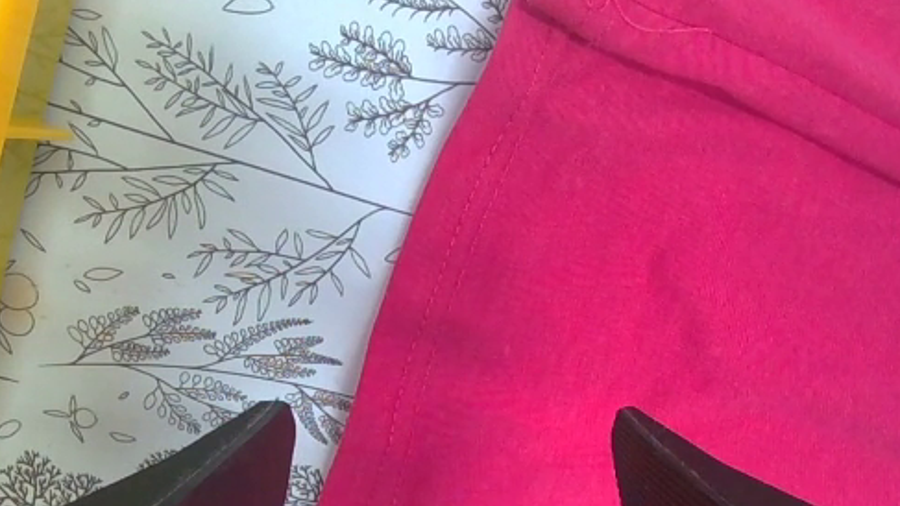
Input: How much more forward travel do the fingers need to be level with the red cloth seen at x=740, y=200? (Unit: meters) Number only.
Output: 0.073
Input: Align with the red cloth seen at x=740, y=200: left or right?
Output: right
